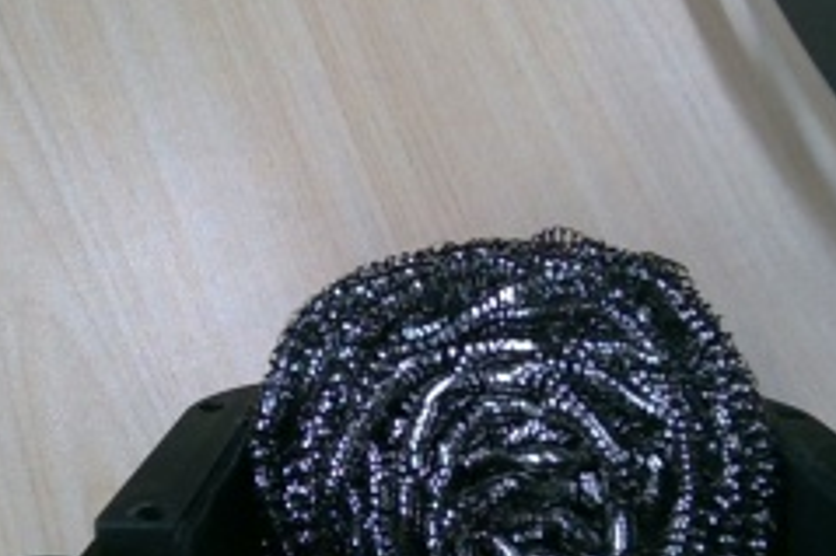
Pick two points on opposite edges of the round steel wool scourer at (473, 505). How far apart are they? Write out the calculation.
True span ~ 4.5 cm
Edges: (269, 530), (769, 470)
Span in the image = sqrt((769 - 269)**2 + (530 - 470)**2) = 504 px
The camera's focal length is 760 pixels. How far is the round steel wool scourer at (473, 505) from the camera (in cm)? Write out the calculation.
Distance from the camera = focal length * true span / span in the image = 760 * 4.5 / 504 = 6.8 cm
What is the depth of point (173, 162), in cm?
16.3
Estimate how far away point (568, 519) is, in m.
0.063
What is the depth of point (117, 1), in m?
0.169
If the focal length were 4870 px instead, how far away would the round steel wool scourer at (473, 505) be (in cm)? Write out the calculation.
Distance from the camera = focal length * true span / span in the image = 4870 * 4.5 / 504 = 43.5 cm
